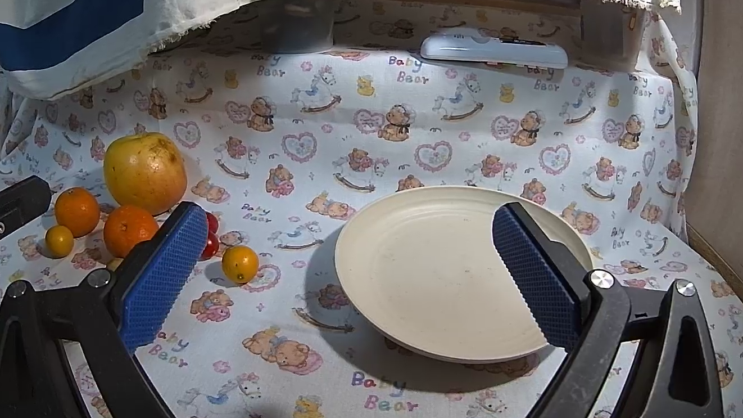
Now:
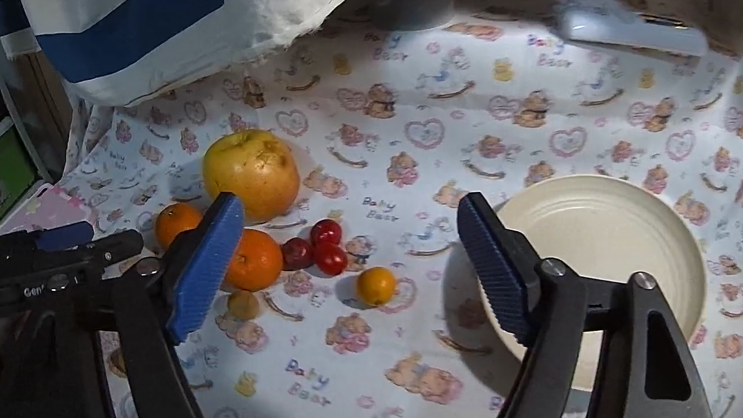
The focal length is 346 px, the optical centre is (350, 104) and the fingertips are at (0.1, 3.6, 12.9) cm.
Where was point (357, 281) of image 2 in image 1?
[222, 259]
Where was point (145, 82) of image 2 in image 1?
[69, 77]
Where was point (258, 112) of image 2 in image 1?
[159, 123]
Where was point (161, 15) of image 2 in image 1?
[94, 19]
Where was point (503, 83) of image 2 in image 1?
[366, 98]
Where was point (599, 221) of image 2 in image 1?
[472, 228]
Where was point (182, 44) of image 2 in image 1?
[106, 44]
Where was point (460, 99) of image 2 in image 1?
[328, 113]
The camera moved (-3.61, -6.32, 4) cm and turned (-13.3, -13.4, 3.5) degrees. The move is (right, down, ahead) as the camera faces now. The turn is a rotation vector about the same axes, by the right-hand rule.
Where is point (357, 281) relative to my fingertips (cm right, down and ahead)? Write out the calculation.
Match in image 1: (222, 259)
Lens distortion: large, but it has little effect on this depth
Without the rotation = (222, 259) rotated by (13.3, 13.4, -3.5) degrees = (320, 169)
Disparity in y = 169 - 281 = -112 px
Pixels from centre = 169 - 104 = 65 px
Depth = (focal length * move down - pixels from centre * move ahead) / disparity = (346 * (-6.32) - 65 * 4) / (-112) = (-2186.72 - 260) / (-112) = -2446.72 / (-112) = 21.8 cm
Right of the camera: about 0.5 cm
Down from the camera: about 12.2 cm
Offset = (right, down, depth) - fingertips = (0.5, 12.2, 21.8) - (0.1, 3.6, 12.9) = (0.4, 8.6, 8.9) cm
Would closing now pinch that exact spot? no
